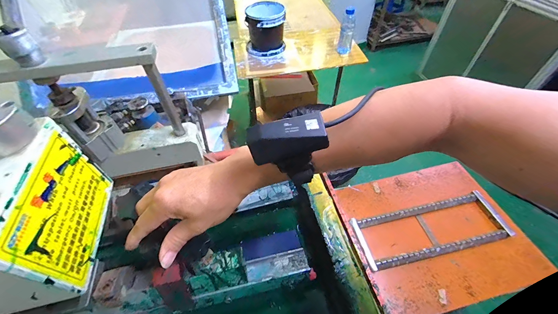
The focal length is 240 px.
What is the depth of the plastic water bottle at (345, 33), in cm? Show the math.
Edges: (351, 6), (342, 55)
Real size: about 25.2 cm
Size in pixels = sqrt((351 - 342)^2 + (55 - 6)^2) = 50 px
Distance from the camera = focal length * real size / size in pixels = 240 * 25.2 / 50 = 121.0 cm
